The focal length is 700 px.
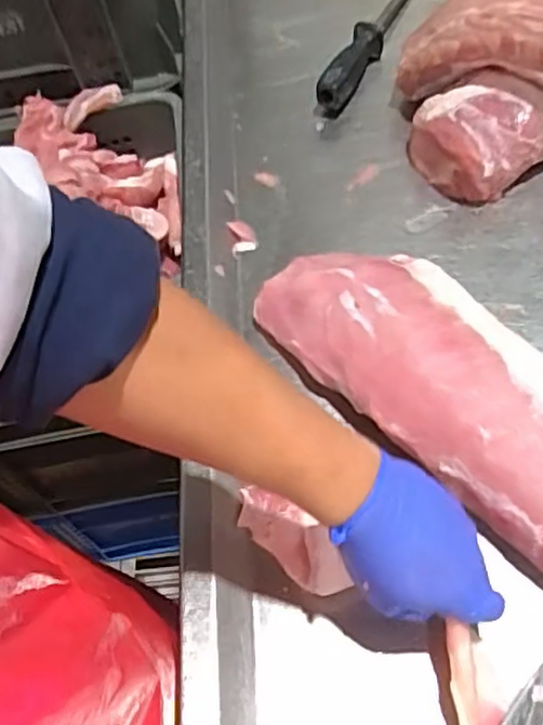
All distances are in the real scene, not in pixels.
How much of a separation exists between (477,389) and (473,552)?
13.3cm

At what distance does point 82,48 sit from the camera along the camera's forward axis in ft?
3.143

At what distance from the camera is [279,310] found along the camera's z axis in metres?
0.632

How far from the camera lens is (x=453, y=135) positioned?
2.292 feet

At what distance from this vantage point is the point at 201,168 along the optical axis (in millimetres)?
756

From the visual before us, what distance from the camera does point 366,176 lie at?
2.490 feet

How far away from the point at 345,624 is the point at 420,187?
456mm

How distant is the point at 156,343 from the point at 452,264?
15.84 inches

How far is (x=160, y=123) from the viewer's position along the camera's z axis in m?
1.008

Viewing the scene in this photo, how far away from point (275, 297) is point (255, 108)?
0.306 m

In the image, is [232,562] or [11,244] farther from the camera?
[232,562]

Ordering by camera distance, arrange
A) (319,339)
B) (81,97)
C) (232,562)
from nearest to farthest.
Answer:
(232,562) < (319,339) < (81,97)

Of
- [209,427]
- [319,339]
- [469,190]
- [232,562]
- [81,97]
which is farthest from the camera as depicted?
[81,97]

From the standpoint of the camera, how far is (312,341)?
59.4 centimetres

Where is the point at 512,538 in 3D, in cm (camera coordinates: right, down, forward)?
(17.0, 12.5, 47.6)

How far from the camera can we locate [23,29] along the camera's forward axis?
0.949 meters

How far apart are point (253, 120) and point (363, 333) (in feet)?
1.219

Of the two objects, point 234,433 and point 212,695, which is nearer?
point 234,433

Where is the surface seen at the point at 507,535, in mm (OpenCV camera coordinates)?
(168, 123, 479)

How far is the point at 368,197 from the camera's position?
742mm

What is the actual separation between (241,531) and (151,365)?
0.221m

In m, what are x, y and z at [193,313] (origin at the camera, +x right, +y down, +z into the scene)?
(-0.039, -0.023, 0.366)

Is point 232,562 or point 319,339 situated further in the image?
point 319,339
